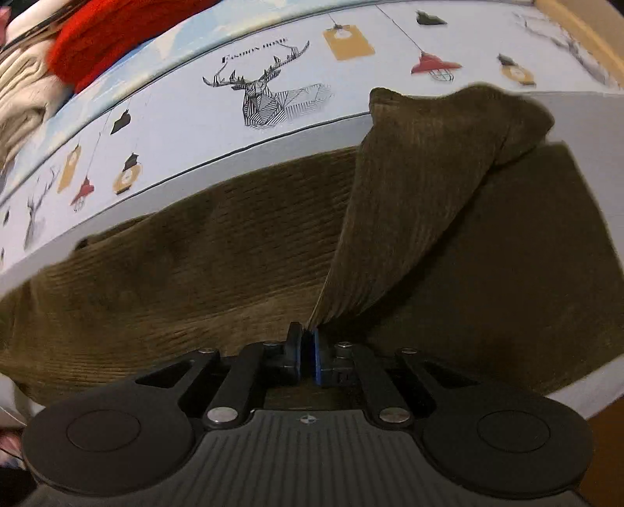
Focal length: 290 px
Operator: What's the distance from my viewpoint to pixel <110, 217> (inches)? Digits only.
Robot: 14.2
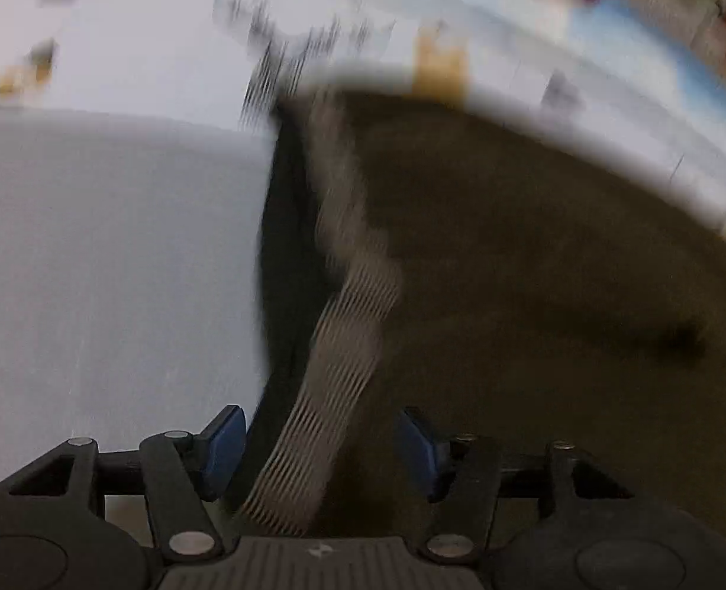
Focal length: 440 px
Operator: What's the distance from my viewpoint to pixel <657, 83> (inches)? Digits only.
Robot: 24.9
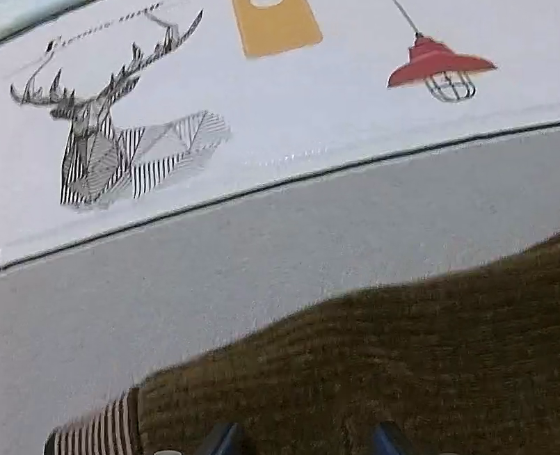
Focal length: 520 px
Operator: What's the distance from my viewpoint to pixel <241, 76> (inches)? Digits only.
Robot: 14.3
